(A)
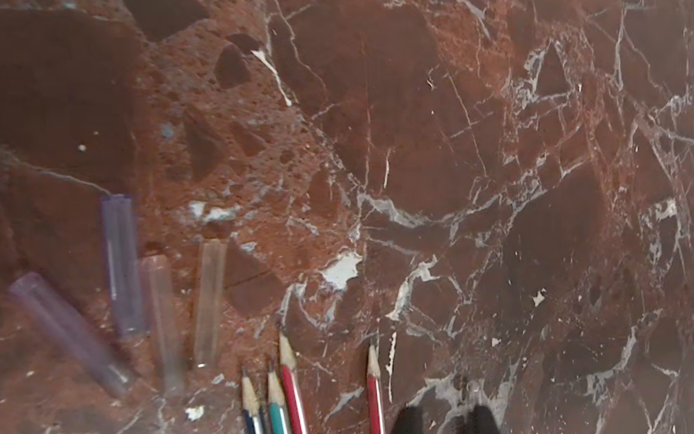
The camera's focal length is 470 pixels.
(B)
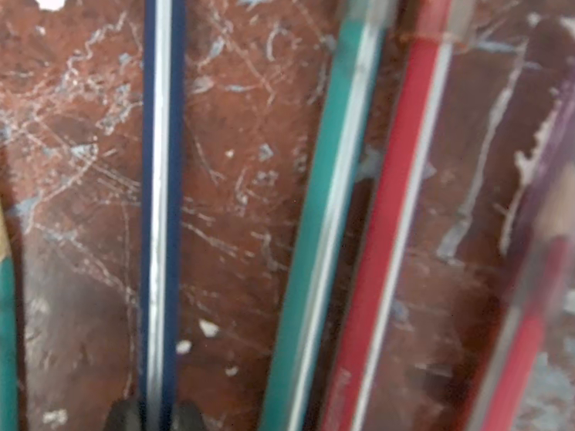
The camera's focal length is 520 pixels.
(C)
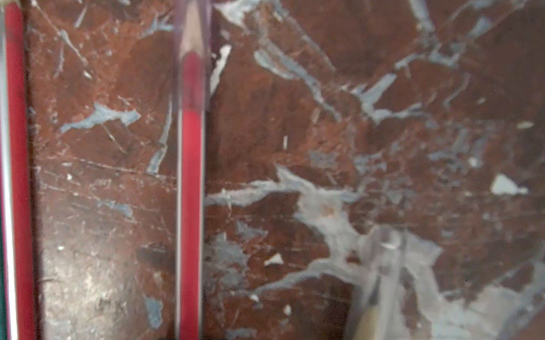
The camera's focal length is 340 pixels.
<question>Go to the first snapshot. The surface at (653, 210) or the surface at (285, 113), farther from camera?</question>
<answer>surface at (653, 210)</answer>
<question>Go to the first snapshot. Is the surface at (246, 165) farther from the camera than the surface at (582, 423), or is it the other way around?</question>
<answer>surface at (582, 423)</answer>
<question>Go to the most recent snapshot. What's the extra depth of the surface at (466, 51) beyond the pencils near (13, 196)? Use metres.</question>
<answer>0.021</answer>
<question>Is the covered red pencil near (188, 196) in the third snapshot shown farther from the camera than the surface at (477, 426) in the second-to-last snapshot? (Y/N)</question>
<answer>N</answer>
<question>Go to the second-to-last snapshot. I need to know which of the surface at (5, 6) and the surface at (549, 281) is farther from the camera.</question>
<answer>surface at (549, 281)</answer>
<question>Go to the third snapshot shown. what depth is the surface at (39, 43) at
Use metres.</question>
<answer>0.079</answer>
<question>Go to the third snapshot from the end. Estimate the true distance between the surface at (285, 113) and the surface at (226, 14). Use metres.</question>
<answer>0.046</answer>
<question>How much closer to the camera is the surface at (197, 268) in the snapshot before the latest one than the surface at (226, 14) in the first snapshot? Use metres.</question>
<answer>0.111</answer>
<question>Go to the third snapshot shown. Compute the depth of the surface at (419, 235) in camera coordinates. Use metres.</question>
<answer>0.103</answer>
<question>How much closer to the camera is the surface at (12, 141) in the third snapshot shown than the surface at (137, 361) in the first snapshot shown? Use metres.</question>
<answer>0.117</answer>
